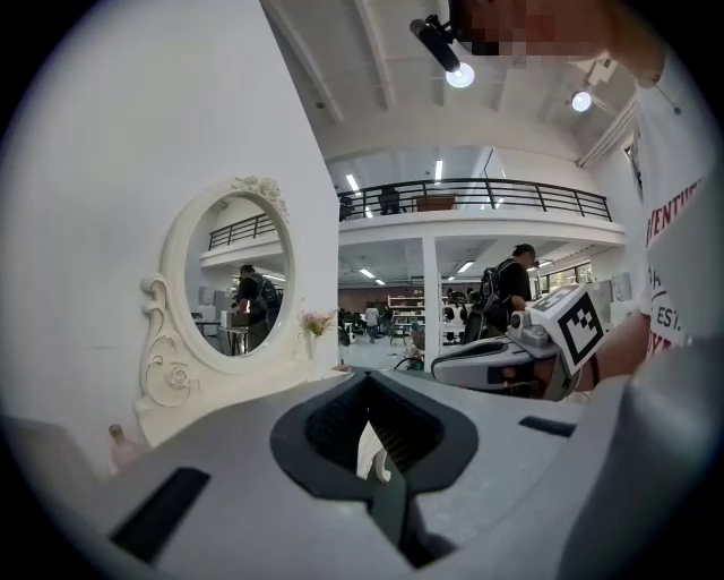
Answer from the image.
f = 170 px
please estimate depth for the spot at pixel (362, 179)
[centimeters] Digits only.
452.2
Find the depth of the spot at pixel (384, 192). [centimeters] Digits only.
346.6
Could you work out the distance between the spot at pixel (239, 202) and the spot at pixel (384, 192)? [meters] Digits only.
3.600
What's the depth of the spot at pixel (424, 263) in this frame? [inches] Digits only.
111.8
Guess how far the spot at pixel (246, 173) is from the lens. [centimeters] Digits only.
46.5
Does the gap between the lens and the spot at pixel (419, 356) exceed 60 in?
yep
